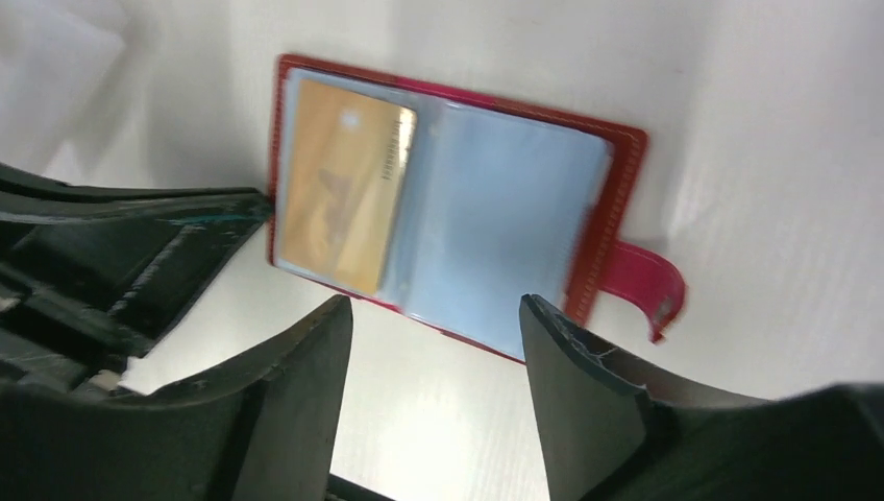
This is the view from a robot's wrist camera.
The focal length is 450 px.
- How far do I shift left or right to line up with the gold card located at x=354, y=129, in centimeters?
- Left by 3.4 cm
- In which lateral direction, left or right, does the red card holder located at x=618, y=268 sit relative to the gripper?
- Right
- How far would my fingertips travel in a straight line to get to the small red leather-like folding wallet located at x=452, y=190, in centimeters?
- 5.6 cm
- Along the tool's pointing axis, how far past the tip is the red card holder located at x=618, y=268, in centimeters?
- 2.3 cm
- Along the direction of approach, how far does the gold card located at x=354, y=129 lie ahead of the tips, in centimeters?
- 7.8 cm
